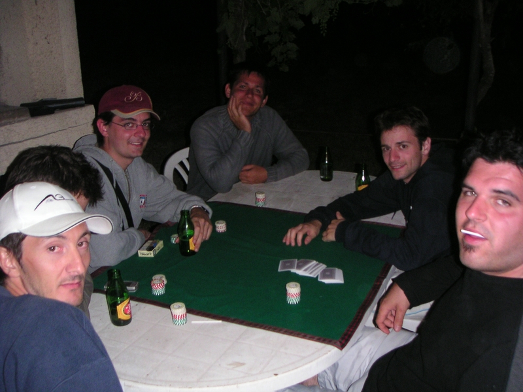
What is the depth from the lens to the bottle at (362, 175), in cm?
244.6
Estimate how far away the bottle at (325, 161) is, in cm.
271.0
